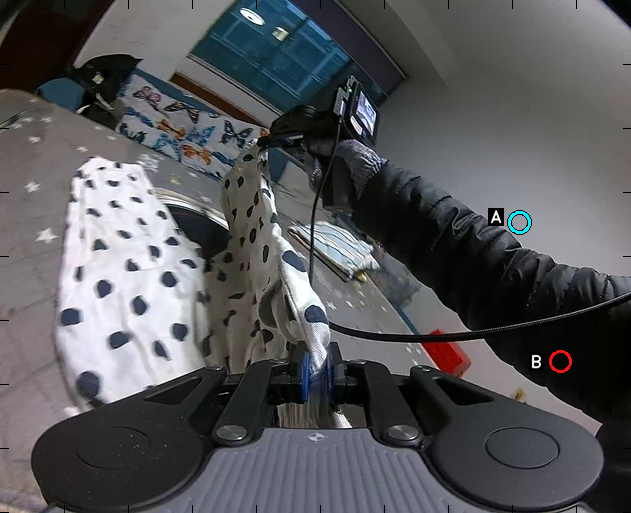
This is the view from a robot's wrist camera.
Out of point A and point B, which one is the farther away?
point A
